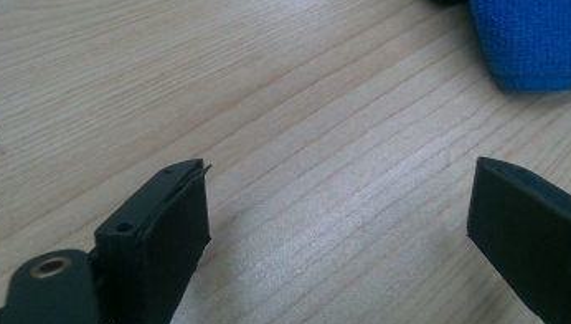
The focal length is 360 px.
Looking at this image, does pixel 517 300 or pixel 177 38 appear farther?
pixel 177 38

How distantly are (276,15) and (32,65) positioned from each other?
0.335 ft

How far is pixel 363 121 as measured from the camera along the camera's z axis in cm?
12.9

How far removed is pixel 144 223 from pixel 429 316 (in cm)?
8.0

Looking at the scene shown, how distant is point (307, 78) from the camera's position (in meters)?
0.139

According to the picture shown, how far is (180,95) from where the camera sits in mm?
138

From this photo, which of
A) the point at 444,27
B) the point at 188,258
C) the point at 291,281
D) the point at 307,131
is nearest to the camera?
the point at 188,258

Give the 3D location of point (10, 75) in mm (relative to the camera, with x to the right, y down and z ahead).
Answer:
(-110, -35, 146)

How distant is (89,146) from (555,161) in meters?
0.162

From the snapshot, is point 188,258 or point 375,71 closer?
point 188,258

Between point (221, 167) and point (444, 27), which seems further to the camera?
point (444, 27)

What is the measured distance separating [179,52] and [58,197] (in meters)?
0.071

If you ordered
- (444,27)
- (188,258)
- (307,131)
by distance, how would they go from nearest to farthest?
1. (188,258)
2. (307,131)
3. (444,27)

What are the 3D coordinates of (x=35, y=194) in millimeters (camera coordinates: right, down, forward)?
(-83, 11, 121)

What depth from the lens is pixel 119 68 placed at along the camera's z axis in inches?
5.74

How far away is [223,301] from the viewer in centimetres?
10.3

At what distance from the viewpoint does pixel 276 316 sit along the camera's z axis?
101mm

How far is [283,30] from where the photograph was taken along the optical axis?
15.2 centimetres

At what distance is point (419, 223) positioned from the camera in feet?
0.364

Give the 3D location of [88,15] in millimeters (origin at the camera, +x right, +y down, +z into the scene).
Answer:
(-87, -65, 161)

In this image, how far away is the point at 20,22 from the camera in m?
0.161

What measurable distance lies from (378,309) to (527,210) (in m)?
0.050

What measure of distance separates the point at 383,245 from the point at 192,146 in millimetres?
72
